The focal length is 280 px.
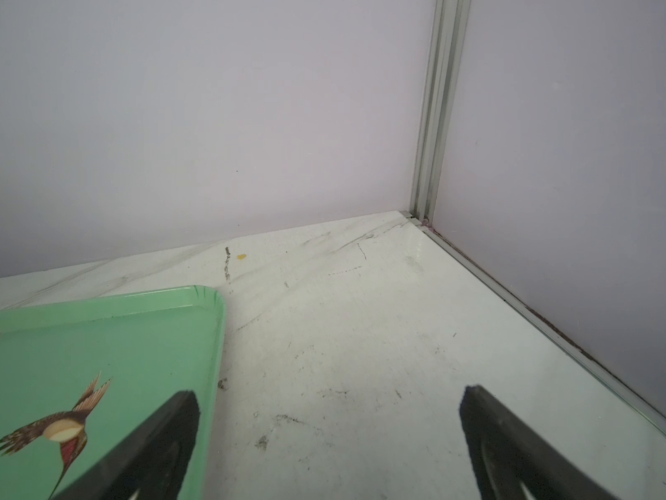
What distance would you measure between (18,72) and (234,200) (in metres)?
0.242

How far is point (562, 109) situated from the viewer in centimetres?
28.2

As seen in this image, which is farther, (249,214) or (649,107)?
(249,214)

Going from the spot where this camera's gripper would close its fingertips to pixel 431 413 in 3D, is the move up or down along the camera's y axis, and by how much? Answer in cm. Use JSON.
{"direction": "down", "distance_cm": 6.2}

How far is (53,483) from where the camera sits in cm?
16.4

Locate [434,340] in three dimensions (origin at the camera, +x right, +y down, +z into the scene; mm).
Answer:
(92, 76, 258)

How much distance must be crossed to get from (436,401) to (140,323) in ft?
0.884

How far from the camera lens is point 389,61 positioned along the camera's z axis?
1.271ft

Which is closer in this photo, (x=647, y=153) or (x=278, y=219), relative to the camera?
(x=647, y=153)

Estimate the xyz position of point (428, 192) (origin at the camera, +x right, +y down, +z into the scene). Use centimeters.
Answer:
(16.4, -9.3, 48.3)

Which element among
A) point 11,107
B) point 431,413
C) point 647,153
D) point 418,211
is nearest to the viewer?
point 431,413

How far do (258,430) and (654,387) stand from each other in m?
0.341

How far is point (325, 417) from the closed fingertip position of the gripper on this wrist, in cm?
12.4

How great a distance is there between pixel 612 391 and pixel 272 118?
426 millimetres

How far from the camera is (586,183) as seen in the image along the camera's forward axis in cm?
27.5

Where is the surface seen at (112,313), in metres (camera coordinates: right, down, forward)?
(-0.219, 0.058, 0.273)

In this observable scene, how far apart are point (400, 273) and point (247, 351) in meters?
0.189

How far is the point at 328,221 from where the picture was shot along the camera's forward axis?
441 mm

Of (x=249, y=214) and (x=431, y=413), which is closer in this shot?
(x=431, y=413)

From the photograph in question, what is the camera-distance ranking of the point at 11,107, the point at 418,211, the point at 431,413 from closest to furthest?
the point at 431,413, the point at 11,107, the point at 418,211

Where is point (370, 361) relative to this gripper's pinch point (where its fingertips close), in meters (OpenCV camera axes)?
(0.035, 0.040, 0.144)

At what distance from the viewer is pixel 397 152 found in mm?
455

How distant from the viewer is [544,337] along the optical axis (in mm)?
262

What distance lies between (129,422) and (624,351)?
1.388 ft

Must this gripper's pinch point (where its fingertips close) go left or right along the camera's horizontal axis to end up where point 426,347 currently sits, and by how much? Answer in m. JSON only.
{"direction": "right", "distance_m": 0.085}

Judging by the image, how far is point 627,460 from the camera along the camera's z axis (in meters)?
0.185

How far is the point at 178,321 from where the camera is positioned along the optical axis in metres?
0.268
